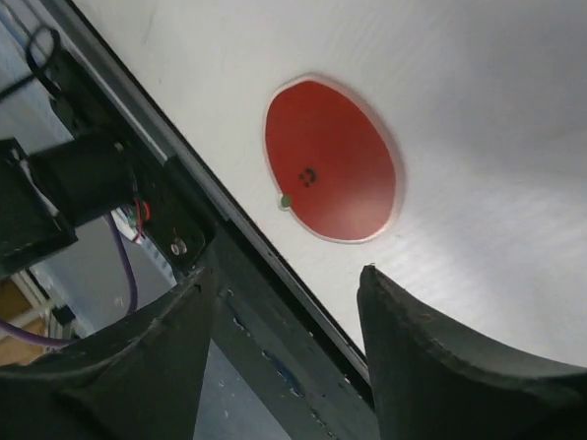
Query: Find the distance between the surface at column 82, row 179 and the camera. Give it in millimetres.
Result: About 303 mm.
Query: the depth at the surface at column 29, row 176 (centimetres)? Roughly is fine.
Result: The camera is 28 cm from the surface at column 29, row 176.
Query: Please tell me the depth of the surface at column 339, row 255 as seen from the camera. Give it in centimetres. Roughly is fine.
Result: Maybe 24 cm.
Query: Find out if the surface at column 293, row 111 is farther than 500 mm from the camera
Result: No
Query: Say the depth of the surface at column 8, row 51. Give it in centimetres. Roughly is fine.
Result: Its depth is about 41 cm.
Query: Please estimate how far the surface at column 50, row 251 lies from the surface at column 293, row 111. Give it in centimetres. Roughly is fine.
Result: Straight line: 19 cm.
